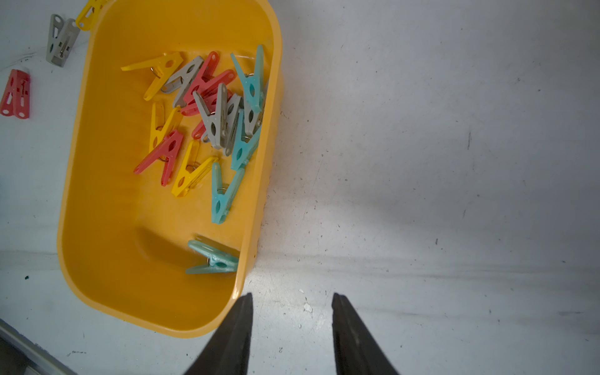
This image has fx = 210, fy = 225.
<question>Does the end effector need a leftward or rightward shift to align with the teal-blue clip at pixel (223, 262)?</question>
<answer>Left, judging by the image.</answer>
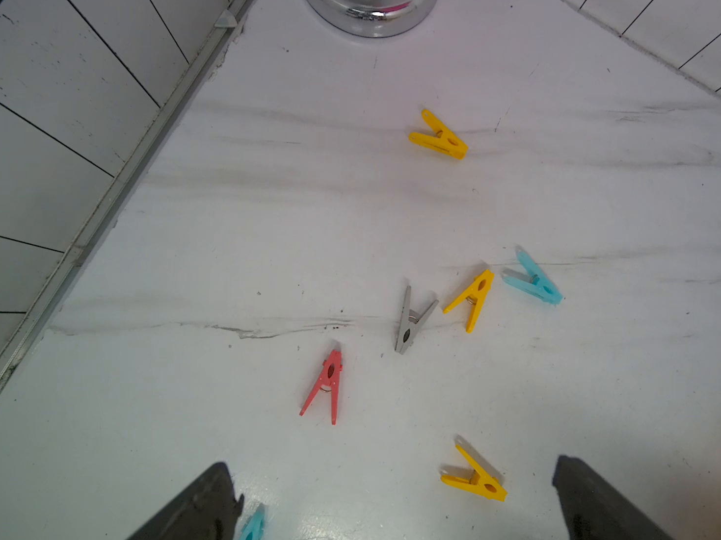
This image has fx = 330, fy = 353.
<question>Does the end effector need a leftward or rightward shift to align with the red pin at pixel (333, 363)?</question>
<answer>Left, judging by the image.</answer>
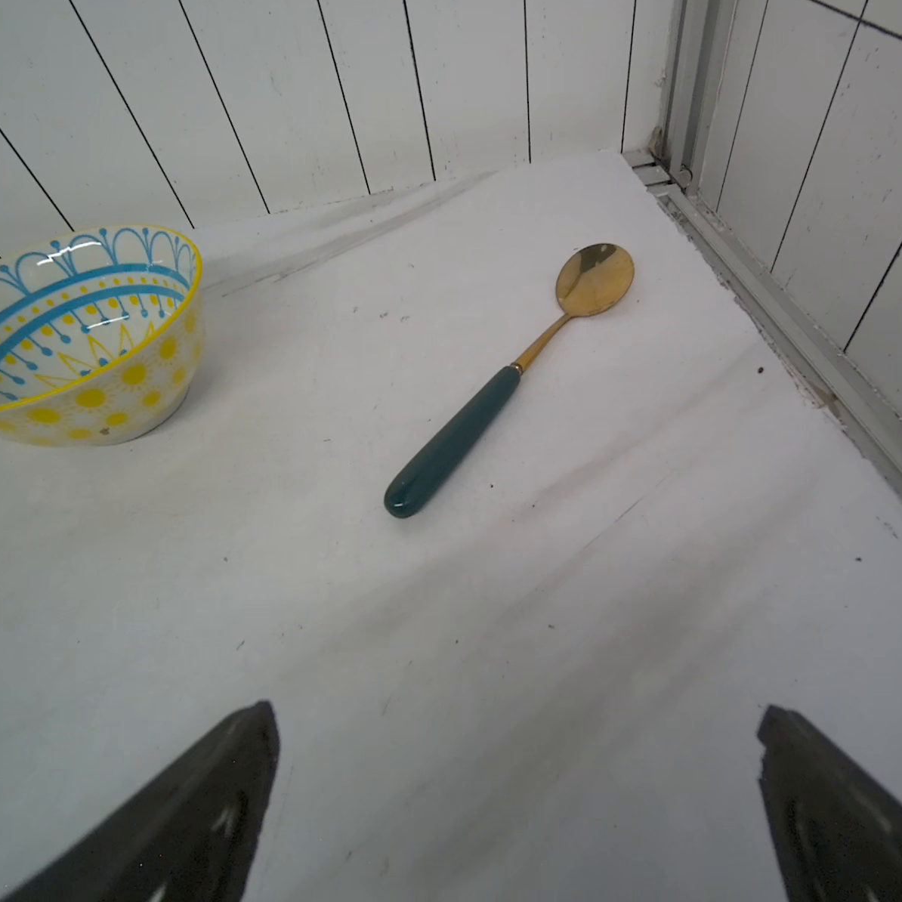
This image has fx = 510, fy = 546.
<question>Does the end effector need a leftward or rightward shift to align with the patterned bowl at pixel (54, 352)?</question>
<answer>Left, judging by the image.</answer>
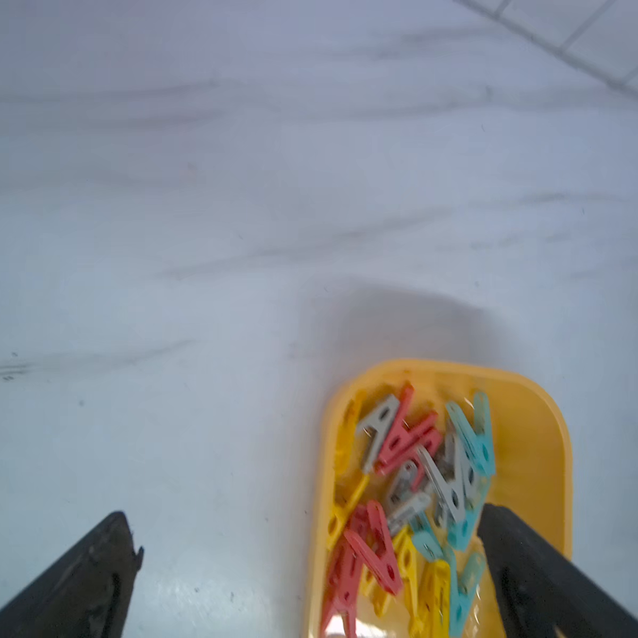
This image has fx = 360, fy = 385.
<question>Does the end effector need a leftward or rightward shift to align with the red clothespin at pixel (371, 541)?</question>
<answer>Right, judging by the image.</answer>
